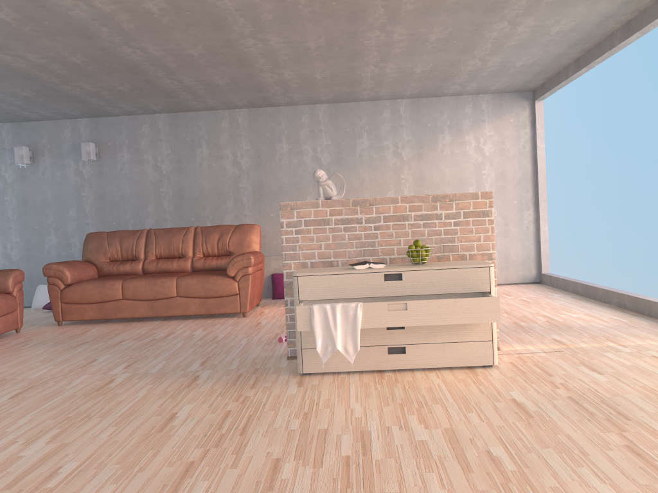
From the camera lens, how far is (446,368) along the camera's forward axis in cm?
338

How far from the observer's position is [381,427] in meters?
2.47

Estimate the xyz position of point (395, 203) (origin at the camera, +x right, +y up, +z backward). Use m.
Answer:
(0.44, 0.28, -3.77)

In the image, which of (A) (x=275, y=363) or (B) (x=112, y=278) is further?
(B) (x=112, y=278)

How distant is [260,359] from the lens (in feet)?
12.7

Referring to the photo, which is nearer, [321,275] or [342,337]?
[342,337]

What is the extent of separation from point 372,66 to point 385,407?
13.1 ft

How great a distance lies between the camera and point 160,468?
7.07 ft

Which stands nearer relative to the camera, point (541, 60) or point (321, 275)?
point (321, 275)

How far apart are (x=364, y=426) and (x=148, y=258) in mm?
4589

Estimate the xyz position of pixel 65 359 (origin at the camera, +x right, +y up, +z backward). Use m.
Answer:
(-1.95, -0.84, -4.22)

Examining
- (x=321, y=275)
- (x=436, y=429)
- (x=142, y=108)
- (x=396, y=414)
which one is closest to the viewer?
(x=436, y=429)

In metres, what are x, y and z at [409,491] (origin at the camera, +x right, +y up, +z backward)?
(0.26, -0.80, -1.87)

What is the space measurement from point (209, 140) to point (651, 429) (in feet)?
20.6

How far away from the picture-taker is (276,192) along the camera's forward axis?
24.5ft

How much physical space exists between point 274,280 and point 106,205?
8.12 ft

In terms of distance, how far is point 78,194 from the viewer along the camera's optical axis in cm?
754

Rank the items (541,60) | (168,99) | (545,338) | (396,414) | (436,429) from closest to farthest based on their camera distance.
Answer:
(436,429)
(396,414)
(545,338)
(541,60)
(168,99)

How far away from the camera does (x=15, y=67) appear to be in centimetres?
516

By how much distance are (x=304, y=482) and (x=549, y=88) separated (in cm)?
604

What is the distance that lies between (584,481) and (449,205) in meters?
2.16

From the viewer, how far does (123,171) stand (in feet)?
24.6

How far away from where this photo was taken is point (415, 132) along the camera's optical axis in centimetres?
736
